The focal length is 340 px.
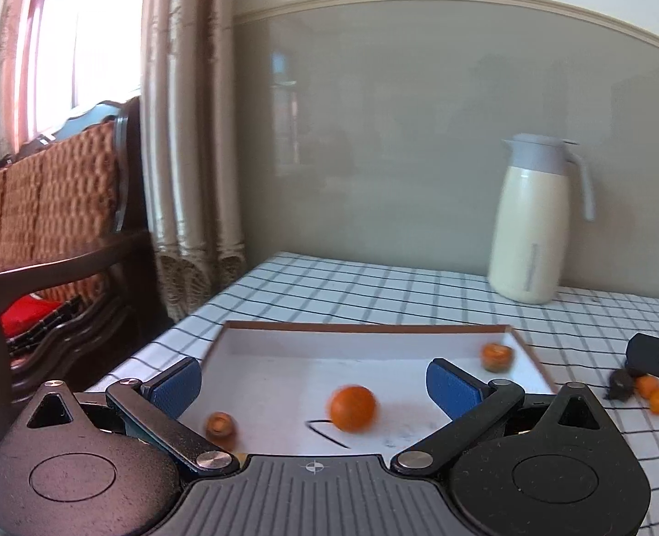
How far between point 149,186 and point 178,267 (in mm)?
184

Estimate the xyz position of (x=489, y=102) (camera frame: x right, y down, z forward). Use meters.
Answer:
(0.293, -0.302, 0.526)

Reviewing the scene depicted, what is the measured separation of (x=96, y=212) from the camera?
2.237 ft

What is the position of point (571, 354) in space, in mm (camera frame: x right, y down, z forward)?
(323, 111, 364)

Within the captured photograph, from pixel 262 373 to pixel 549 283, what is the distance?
461 millimetres

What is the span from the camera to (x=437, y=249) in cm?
64.3

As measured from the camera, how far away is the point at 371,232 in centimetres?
67.7

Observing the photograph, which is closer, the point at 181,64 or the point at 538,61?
the point at 538,61

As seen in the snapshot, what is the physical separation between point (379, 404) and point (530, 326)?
28.2 cm

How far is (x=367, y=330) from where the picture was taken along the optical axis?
367mm

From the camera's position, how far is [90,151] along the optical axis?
0.691 m

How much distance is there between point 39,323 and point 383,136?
843 millimetres

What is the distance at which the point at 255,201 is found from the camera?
0.738 m

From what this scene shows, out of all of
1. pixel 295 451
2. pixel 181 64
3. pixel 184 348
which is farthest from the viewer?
pixel 181 64

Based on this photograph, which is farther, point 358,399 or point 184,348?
point 184,348

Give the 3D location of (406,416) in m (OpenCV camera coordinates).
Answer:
(0.072, 0.136, 0.291)

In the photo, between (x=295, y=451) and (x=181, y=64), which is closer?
(x=295, y=451)

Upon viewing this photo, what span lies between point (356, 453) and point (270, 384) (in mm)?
120

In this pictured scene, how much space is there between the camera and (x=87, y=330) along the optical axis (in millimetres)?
610

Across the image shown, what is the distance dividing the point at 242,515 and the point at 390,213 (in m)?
0.639

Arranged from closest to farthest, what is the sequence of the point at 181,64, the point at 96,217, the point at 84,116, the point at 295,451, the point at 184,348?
the point at 295,451, the point at 184,348, the point at 181,64, the point at 96,217, the point at 84,116

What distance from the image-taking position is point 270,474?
0.183ft

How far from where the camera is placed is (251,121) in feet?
2.240
